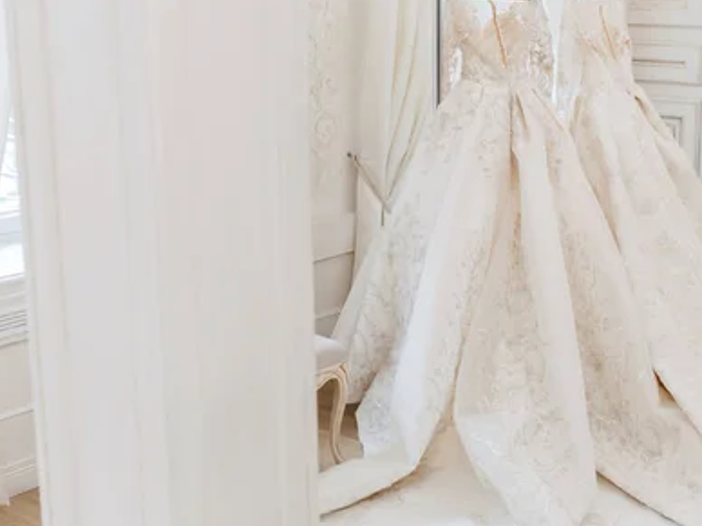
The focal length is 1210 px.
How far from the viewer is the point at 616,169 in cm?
343

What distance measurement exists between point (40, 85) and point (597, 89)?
233cm

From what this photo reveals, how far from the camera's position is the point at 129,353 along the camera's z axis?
1527 millimetres

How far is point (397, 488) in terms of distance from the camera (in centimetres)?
313

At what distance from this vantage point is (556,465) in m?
2.96

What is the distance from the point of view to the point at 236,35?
146cm

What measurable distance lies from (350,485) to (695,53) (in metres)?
2.50

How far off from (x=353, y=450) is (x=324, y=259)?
81 centimetres

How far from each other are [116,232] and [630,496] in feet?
6.19

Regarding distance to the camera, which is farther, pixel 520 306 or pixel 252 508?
pixel 520 306

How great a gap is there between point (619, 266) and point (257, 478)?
1.84 m

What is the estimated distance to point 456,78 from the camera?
137 inches

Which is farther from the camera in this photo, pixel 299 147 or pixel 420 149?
pixel 420 149

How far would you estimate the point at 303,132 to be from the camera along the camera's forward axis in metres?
1.56

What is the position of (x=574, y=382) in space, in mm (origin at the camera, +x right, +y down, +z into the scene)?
(559, 299, 3008)

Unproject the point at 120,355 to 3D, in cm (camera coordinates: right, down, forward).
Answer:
(-29, 12, 154)

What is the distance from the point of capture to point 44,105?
5.03 ft

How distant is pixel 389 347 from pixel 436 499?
66cm

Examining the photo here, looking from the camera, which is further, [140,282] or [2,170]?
[2,170]

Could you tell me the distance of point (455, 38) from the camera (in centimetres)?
343

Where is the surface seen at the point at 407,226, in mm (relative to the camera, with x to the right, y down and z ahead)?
(165, -104, 3497)
